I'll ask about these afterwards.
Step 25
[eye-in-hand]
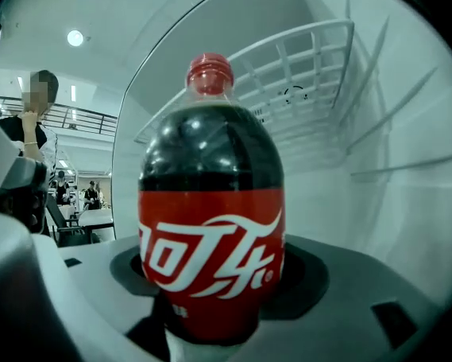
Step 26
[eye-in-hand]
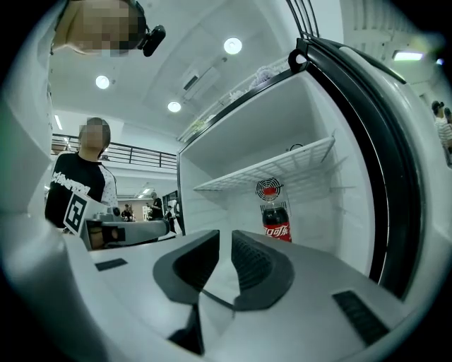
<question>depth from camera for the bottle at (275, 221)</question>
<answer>21.7 centimeters</answer>
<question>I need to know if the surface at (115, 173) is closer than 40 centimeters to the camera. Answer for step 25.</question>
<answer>Yes</answer>
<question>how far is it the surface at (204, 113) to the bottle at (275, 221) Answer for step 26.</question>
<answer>468.0 centimeters</answer>
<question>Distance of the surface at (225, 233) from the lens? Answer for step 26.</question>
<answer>38.6 centimeters</answer>
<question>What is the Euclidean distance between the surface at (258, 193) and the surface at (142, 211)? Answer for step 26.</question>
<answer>637.9 centimeters</answer>
